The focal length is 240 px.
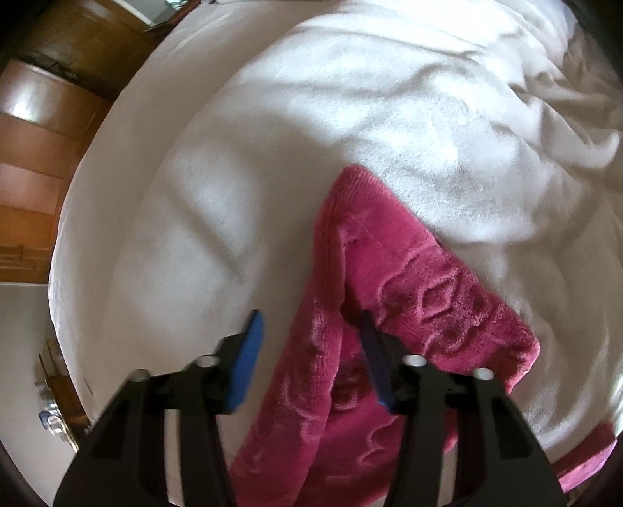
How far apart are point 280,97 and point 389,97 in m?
0.074

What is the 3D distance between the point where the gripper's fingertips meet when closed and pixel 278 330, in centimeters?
2.8

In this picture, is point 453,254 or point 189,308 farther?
point 189,308

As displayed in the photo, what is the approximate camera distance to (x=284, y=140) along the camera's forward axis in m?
0.140

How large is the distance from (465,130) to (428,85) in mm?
40

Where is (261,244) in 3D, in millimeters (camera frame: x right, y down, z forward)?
(-31, -7, 146)

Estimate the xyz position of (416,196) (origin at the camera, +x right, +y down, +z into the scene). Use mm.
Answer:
(60, -34, 125)

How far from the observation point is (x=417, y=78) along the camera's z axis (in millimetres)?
120

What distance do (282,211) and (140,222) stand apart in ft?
0.478

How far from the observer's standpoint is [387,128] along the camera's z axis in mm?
126

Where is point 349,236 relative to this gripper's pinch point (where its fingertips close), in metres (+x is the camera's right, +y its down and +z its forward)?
(0.018, -0.046, -0.008)

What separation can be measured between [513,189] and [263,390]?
8.75 inches

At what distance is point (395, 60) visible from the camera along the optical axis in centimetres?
12.2

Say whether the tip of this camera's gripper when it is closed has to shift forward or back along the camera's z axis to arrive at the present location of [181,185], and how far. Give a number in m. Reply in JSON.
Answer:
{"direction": "forward", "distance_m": 0.033}

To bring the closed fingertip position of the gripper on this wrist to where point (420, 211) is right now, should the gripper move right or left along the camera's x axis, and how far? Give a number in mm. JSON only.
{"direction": "right", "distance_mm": 60}

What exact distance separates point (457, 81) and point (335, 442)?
0.272 meters

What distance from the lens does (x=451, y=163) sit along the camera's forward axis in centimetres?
12.1

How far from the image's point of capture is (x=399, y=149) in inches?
4.93

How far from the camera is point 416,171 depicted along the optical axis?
124mm

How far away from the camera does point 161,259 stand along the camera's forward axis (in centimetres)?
17.1

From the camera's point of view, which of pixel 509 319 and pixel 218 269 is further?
pixel 218 269

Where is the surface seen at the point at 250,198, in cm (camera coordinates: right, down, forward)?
(-3.9, -3.7, 14.7)

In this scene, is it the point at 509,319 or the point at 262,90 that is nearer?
the point at 509,319

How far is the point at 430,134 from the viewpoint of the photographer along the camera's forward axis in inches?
4.80

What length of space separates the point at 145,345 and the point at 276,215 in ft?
0.618
